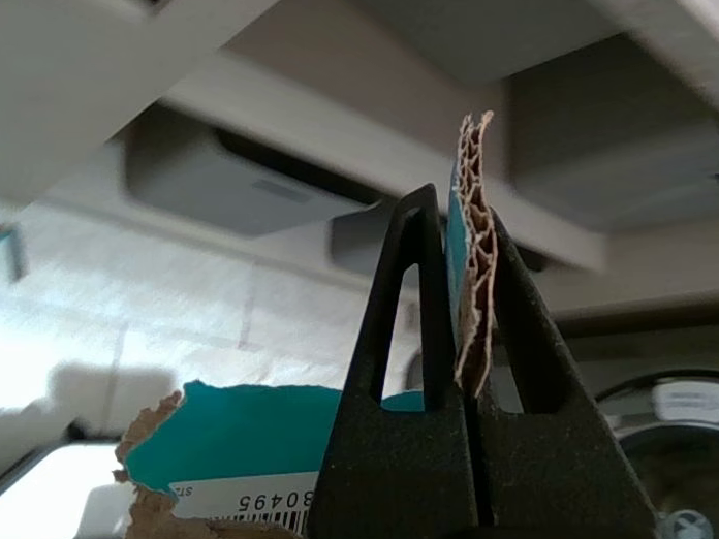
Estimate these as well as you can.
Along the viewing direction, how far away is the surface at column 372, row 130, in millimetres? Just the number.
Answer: 778
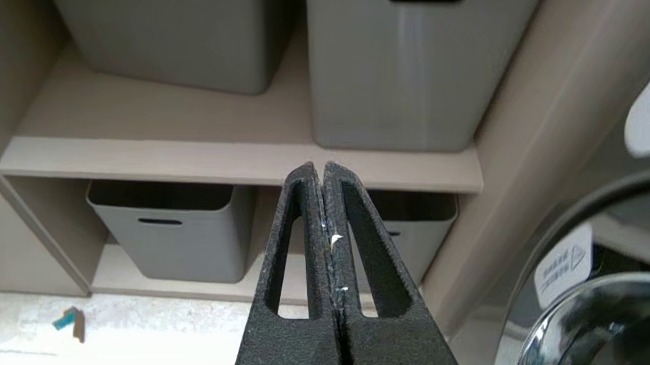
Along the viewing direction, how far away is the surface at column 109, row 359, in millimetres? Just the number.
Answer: 915
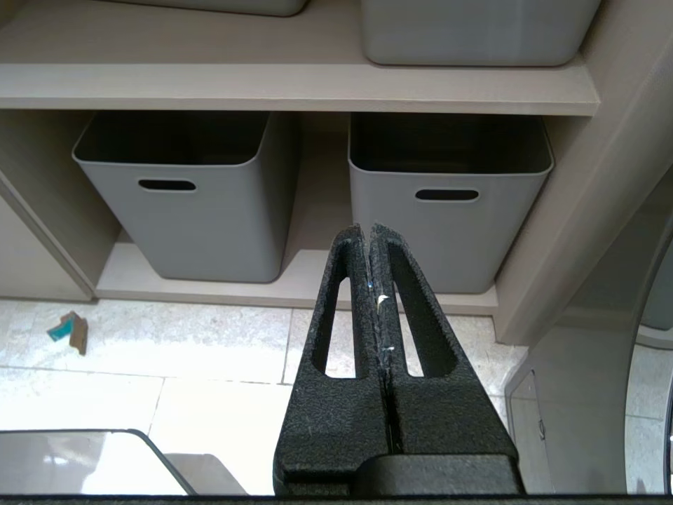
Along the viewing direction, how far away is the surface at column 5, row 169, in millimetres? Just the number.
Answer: 599
